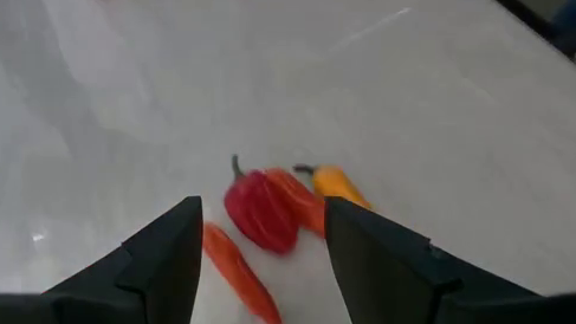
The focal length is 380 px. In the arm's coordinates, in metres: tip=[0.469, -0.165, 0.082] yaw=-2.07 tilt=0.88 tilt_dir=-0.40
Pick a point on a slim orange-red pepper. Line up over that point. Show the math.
Slim orange-red pepper: at (241, 273)
Going straight down, the gripper lands at: (274, 276)
Gap right in the image ≈ -0.013 m
Gap up in the image ≈ 0.000 m
Image right, in the arm's axes = (cos(yaw), sin(yaw)) = (cos(-2.07), sin(-2.07)) = (-0.479, -0.878)
Image up, in the arm's axes = (-sin(yaw), cos(yaw)) = (0.878, -0.479)
Move = gap right * image right + gap up * image up = -0.013 * (-0.479, -0.878) + 0.000 * (0.878, -0.479) = (0.006, 0.011) m
Target = tip + move = (0.469, -0.165) + (0.006, 0.011) = (0.475, -0.154) m
Length of the move = sqrt(0.006^2 + 0.011^2) = 0.013 m
Lined up to begin with (within 0.02 m)? 0.013 < 0.02, so yes
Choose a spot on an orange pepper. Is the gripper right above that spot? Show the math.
Orange pepper: at (335, 183)
Going straight down, the gripper lands at: (274, 276)
Gap right in the image ≈ 0.030 m
Gap up in the image ≈ 0.038 m
Image right, in the arm's axes = (cos(yaw), sin(yaw)) = (cos(-2.07), sin(-2.07)) = (-0.479, -0.878)
Image up, in the arm's axes = (-sin(yaw), cos(yaw)) = (0.878, -0.479)
Move = gap right * image right + gap up * image up = 0.030 * (-0.479, -0.878) + 0.038 * (0.878, -0.479) = (0.019, -0.045) m
Target = tip + move = (0.469, -0.165) + (0.019, -0.045) = (0.488, -0.210) m
Length of the move = sqrt(0.019^2 + (-0.045)^2) = 0.049 m
Lined up (within 0.02 m)? 0.049 >= 0.02, so no
